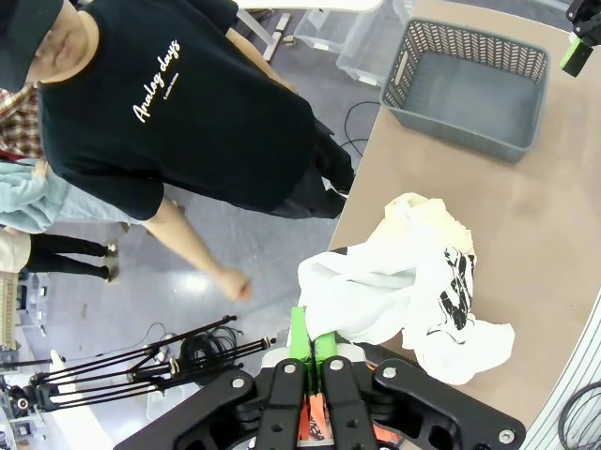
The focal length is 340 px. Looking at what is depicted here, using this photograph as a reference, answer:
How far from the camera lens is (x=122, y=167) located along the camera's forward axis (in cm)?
55.3

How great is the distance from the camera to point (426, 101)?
0.677 metres

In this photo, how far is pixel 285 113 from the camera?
30.38 inches

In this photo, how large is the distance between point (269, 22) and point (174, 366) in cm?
216.3

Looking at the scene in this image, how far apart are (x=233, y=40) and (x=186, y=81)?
8.39 inches

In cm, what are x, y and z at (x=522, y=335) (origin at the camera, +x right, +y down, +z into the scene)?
(44.5, 21.7, 54.6)

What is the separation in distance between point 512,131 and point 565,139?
125 mm

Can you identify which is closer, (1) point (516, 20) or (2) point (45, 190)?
(1) point (516, 20)

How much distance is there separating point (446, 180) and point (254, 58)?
522 millimetres

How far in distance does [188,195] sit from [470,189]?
1.965m

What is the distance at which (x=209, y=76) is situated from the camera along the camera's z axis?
1.888 ft

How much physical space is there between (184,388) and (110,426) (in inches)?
61.02

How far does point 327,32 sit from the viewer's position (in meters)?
1.827

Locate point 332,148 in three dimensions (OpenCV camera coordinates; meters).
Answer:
(0.115, -0.258, 1.113)

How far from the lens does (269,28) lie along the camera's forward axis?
2.044m

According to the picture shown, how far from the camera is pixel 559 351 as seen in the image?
50.2 cm

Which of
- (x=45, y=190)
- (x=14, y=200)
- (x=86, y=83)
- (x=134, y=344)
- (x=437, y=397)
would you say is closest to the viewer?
(x=437, y=397)

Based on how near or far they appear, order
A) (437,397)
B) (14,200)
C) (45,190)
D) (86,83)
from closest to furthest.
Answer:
1. (437,397)
2. (86,83)
3. (14,200)
4. (45,190)

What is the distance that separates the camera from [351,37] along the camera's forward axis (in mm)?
1563

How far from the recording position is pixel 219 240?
2.067 m

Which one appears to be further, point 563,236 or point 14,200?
point 14,200

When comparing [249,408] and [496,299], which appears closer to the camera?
[249,408]

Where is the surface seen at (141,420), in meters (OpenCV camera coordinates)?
(-1.323, 1.643, 2.314)
